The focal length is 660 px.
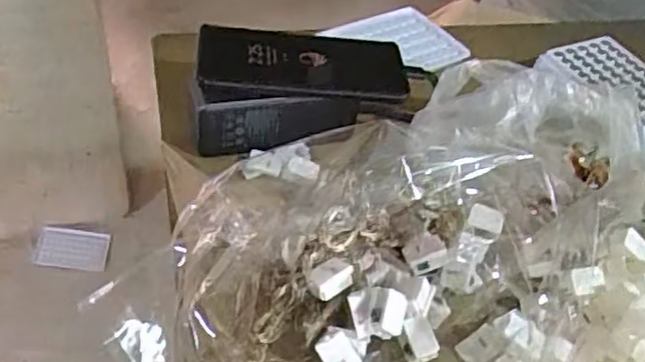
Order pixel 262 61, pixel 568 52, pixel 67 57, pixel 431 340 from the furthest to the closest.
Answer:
pixel 67 57
pixel 568 52
pixel 262 61
pixel 431 340

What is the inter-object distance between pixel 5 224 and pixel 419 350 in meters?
1.04

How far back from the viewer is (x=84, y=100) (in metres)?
1.06

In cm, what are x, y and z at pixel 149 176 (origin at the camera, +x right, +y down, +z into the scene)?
(-37.9, -1.0, 145.8)

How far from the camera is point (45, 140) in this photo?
3.606 ft

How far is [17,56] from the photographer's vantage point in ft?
3.21

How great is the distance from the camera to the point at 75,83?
1038 mm

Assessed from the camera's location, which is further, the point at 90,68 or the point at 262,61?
the point at 90,68

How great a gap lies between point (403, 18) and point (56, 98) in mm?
627

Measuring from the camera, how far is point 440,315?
0.42m

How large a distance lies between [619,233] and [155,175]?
115.9 centimetres

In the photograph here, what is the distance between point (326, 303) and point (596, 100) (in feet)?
0.82

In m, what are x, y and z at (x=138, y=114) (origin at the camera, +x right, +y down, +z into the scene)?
(-0.428, -0.155, 1.546)

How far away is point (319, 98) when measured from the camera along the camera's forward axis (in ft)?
1.63

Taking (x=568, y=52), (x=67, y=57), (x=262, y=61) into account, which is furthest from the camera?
(x=67, y=57)

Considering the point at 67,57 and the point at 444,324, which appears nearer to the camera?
the point at 444,324

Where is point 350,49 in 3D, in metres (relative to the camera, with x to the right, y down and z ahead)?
(0.022, -0.106, 0.533)

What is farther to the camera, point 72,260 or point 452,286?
point 72,260

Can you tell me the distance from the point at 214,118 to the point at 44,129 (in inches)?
27.50

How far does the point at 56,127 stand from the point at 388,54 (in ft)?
2.40

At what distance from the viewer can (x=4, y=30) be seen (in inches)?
37.33

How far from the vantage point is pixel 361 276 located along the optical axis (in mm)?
413

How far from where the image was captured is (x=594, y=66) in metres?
0.61
